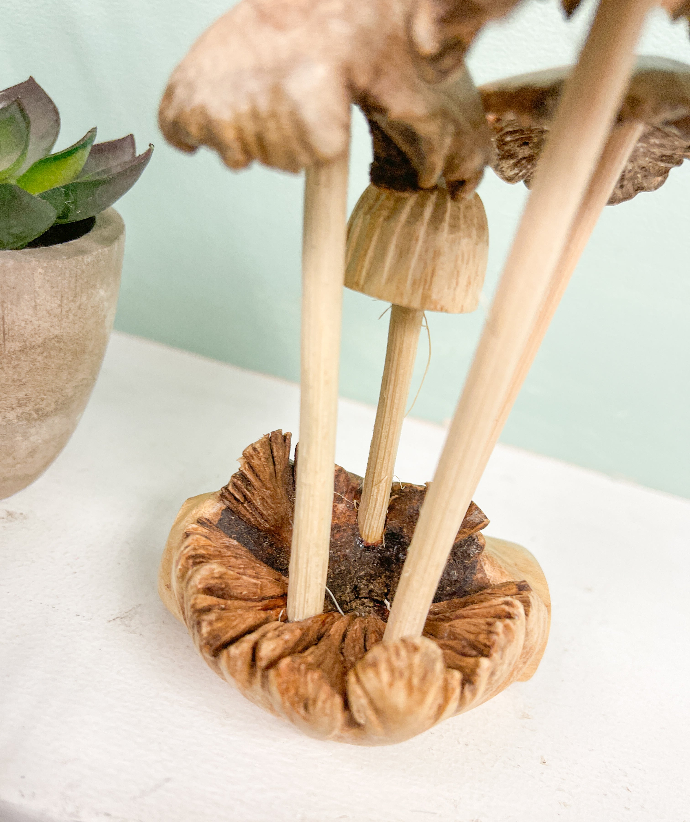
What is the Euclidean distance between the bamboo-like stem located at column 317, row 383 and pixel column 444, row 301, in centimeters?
Roughly 3.1 centimeters.

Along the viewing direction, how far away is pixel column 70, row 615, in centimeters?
About 25.4 centimeters from the camera.

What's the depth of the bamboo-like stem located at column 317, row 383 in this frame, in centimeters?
Roughly 19.8 centimeters from the viewpoint.

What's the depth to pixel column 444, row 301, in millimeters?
Approximately 205 millimeters.

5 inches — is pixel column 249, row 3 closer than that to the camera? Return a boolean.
false

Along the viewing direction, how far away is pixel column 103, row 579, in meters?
I'd estimate 0.267 meters.

